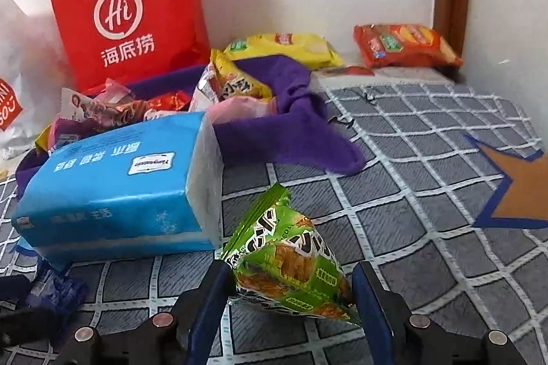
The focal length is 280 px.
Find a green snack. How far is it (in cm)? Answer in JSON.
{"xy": [290, 267], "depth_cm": 9.8}
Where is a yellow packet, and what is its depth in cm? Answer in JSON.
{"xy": [281, 47], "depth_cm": 38.0}
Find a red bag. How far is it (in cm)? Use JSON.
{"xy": [128, 6], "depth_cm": 27.5}
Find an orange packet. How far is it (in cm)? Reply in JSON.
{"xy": [407, 44], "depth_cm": 39.8}
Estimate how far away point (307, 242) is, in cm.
10.3
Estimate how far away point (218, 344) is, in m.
0.121
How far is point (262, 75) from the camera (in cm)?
34.9
